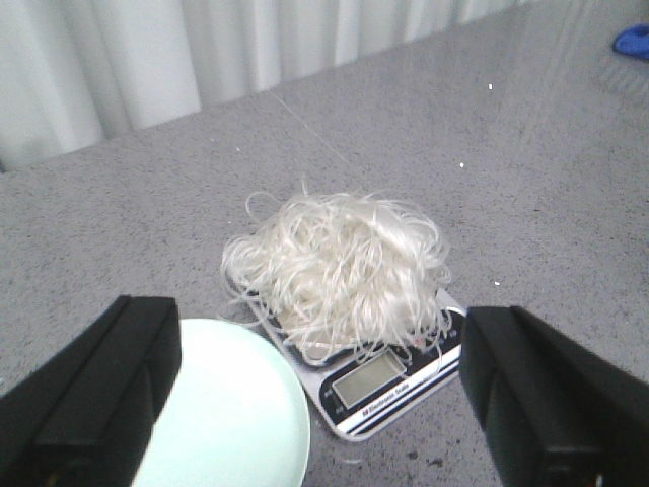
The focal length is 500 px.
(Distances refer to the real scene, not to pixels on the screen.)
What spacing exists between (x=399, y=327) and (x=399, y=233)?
0.216 ft

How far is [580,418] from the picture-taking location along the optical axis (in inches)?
3.01

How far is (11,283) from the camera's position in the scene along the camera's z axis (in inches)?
17.49

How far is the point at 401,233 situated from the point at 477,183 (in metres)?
0.238

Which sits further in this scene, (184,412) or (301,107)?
(301,107)

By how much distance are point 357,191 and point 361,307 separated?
0.716 ft

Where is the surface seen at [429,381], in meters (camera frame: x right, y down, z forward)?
(0.077, 0.119, 0.368)

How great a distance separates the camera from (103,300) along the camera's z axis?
1.425ft

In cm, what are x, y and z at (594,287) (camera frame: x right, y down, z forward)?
(24.8, 6.1, 46.1)

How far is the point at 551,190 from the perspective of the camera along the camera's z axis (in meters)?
0.556

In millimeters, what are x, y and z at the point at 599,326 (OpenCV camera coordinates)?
(236, 91, 432)

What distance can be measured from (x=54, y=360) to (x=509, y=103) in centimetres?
68.9

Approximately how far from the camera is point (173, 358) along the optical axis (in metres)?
0.104

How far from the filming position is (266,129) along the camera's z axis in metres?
0.621

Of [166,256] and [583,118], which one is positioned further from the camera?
[583,118]

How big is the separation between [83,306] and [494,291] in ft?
1.185

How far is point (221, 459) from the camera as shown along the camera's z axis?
1.107ft

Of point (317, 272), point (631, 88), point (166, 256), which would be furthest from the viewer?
point (631, 88)

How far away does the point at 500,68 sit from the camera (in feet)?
2.446

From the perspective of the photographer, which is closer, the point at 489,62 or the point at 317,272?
the point at 317,272

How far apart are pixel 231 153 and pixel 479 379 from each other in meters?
0.519

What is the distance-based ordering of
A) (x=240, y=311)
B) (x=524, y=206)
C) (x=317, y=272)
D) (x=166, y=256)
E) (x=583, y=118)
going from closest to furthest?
(x=317, y=272) → (x=240, y=311) → (x=166, y=256) → (x=524, y=206) → (x=583, y=118)

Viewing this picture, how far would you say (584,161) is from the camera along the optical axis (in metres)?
0.595
